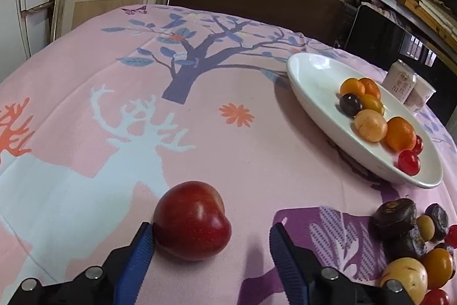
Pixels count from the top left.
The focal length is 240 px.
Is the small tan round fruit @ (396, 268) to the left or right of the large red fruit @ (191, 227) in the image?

right

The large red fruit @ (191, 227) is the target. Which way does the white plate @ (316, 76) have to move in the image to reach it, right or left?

left

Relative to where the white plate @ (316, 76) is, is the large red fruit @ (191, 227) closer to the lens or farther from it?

closer

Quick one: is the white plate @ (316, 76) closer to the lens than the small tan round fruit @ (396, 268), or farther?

farther

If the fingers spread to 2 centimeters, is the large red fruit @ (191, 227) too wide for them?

yes

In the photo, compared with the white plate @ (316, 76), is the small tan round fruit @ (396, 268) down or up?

down

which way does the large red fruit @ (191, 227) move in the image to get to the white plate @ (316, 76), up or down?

up

